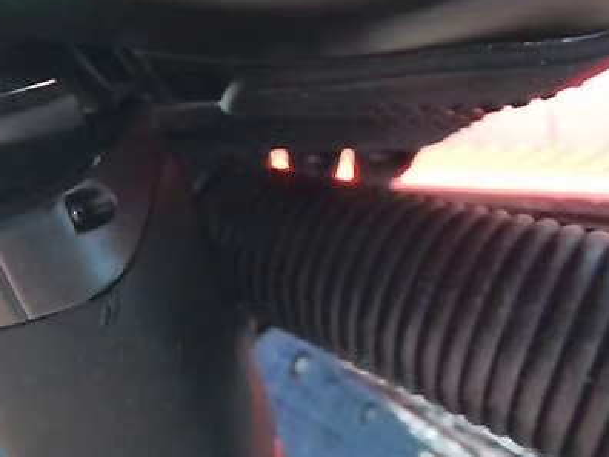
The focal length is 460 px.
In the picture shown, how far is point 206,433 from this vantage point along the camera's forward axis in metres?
0.068

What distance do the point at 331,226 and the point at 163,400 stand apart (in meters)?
0.035

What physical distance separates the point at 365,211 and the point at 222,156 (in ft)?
0.081

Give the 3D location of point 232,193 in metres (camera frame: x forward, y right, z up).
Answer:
(0.075, -0.012, 0.006)

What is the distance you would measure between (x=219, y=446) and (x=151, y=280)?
3.0cm

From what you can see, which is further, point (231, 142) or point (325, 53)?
point (231, 142)

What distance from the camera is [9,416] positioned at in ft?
0.195

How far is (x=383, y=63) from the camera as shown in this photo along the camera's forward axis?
0.054 m

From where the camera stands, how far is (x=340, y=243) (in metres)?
0.065

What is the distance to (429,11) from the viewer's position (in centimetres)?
4.9

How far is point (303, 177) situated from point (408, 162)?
0.102ft

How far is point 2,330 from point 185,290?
0.93 inches

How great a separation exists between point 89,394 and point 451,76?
0.061m

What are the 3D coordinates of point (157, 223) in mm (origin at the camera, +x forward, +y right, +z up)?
(61, -20, 1)

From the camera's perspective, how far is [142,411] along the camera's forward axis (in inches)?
2.50

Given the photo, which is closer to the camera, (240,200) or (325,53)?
(325,53)

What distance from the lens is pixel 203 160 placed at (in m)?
0.075

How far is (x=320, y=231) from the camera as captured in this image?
6.7 centimetres

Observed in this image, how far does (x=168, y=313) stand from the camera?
62mm

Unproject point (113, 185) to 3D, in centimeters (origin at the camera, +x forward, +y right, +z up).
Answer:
(5.7, -2.4, 0.5)
